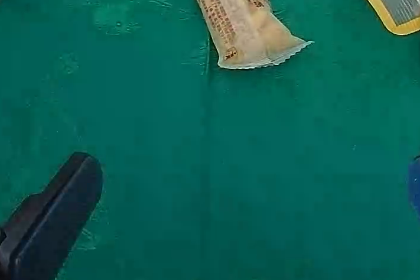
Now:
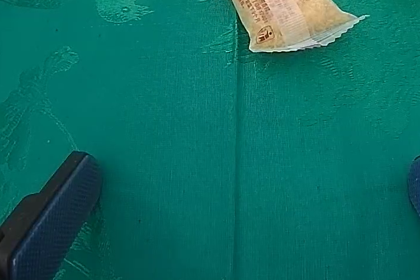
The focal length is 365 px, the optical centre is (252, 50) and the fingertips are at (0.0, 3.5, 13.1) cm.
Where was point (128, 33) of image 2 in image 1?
[120, 45]
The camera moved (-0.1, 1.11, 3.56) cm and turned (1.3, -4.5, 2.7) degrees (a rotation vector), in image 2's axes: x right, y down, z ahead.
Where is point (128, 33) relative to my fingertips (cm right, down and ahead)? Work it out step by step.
In image 1: (120, 45)
Lens distortion: small
With the camera's turn undone = (120, 45) rotated by (-1.3, 4.5, -2.7) degrees = (152, 59)
Disparity in y = 59 − 33 = 26 px
Pixels from centre = 59 − 50 = 9 px
Depth = (focal length × move down − pixels from centre × move ahead) / disparity = (365 × 1.11 − 9 × 3.56) / 26 = (405.15 − 32.04) / 26 = 373.11 / 26 = 14.4 cm
Right of the camera ≈ -5.1 cm
Down from the camera ≈ -0.7 cm
From the fingertips = (right, down, depth) − fingertips = (-5.1, -0.7, 14.4) − (0.0, 3.5, 13.1) = (-5.1, -4.2, 1.3) cm
Between the fingers? no
